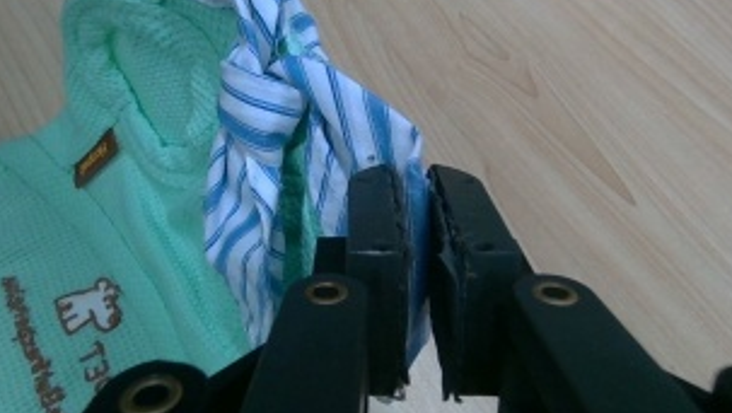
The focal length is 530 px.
checking depth order, the surface at x=30, y=32 or the surface at x=80, y=332 nearer the camera?
the surface at x=80, y=332
How far off is the surface at x=467, y=102 from whoever took this picture?
260 mm
Estimate how far from the lens the surface at x=269, y=208 is.
98 mm
